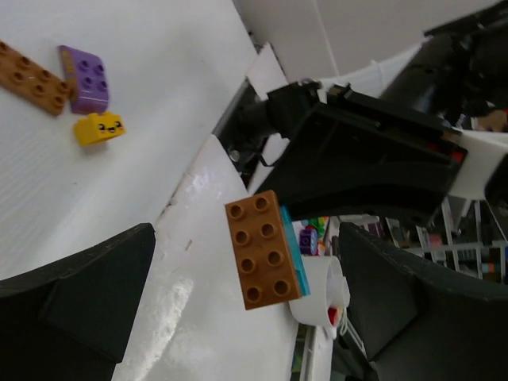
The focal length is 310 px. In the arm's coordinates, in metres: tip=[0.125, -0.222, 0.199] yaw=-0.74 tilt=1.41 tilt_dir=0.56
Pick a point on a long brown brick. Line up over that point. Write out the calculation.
Long brown brick: at (32, 75)
Spot straight below the gripper: (41, 262)
Gap right in the picture ≈ -0.047 m
Gap up in the picture ≈ 0.147 m
Picture right, in the arm's axes = (cos(yaw), sin(yaw)) = (cos(-0.74), sin(-0.74)) = (0.738, -0.674)
Picture up, in the arm's axes = (-sin(yaw), cos(yaw)) = (0.674, 0.738)
Move = gap right × picture right + gap up × picture up = -0.047 × (0.738, -0.674) + 0.147 × (0.674, 0.738) = (0.064, 0.140) m
New position = tip + move = (0.125, -0.222) + (0.064, 0.140) = (0.189, -0.082) m
Length of the move = √(0.064² + 0.140²) = 0.154 m
Lined up already (within 0.02 m)? 0.154 ≥ 0.02, so no
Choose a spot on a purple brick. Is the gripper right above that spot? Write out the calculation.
Purple brick: at (86, 78)
Spot straight below the gripper: (41, 262)
Gap right in the picture ≈ -0.011 m (measured in the arm's xy plane; from this camera angle, the point appears right of the landing spot)
Gap up in the picture ≈ 0.166 m
Picture right, in the arm's axes = (cos(yaw), sin(yaw)) = (cos(-0.74), sin(-0.74)) = (0.738, -0.674)
Picture up, in the arm's axes = (-sin(yaw), cos(yaw)) = (0.674, 0.738)
Move = gap right × picture right + gap up × picture up = -0.011 × (0.738, -0.674) + 0.166 × (0.674, 0.738) = (0.104, 0.130) m
New position = tip + move = (0.125, -0.222) + (0.104, 0.130) = (0.229, -0.092) m
Length of the move = √(0.104² + 0.130²) = 0.166 m
Lined up (within 0.02 m)? 0.166 ≥ 0.02, so no
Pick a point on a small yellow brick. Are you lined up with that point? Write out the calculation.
Small yellow brick: at (99, 128)
Spot straight below the gripper: (41, 262)
Gap right in the picture ≈ 0.008 m
Gap up in the picture ≈ 0.119 m
Picture right, in the arm's axes = (cos(yaw), sin(yaw)) = (cos(-0.74), sin(-0.74)) = (0.738, -0.674)
Picture up, in the arm's axes = (-sin(yaw), cos(yaw)) = (0.674, 0.738)
Move = gap right × picture right + gap up × picture up = 0.008 × (0.738, -0.674) + 0.119 × (0.674, 0.738) = (0.086, 0.082) m
New position = tip + move = (0.125, -0.222) + (0.086, 0.082) = (0.211, -0.140) m
Length of the move = √(0.086² + 0.082²) = 0.119 m
Lined up (within 0.02 m)? 0.119 ≥ 0.02, so no
